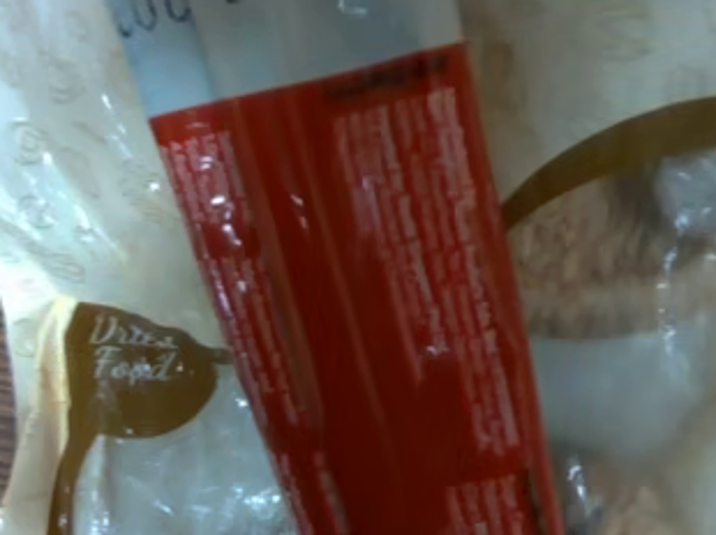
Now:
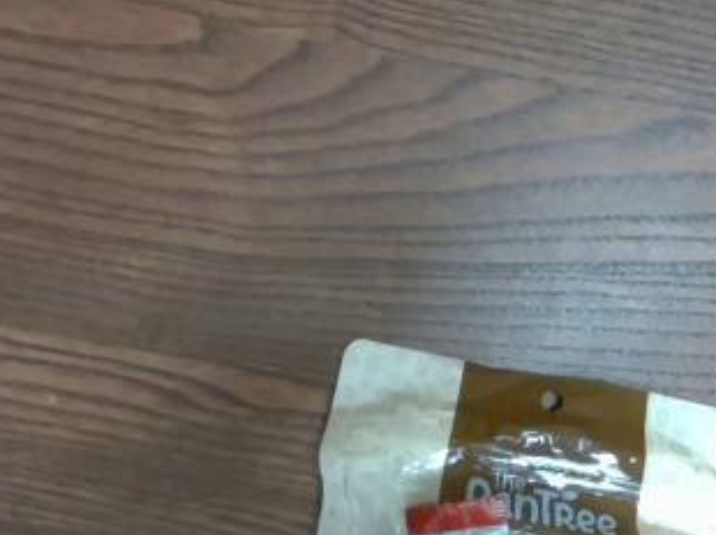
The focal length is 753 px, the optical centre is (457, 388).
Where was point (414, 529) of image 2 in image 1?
out of view
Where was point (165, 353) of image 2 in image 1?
out of view
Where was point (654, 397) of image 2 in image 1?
out of view
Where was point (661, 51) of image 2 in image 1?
out of view
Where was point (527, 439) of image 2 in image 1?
out of view
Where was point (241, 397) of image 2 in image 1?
out of view
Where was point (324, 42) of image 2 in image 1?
out of view
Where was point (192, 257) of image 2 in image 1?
out of view
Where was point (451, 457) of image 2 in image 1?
out of view
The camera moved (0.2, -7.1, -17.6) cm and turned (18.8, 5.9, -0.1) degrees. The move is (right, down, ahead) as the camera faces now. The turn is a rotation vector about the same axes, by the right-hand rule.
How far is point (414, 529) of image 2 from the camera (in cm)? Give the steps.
Same point in image 1: out of view, so can't triangulate
Estimated depth ≈ 24.6 cm
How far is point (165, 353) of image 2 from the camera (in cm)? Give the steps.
Same point in image 1: out of view, so can't triangulate
Estimated depth ≈ 27.3 cm
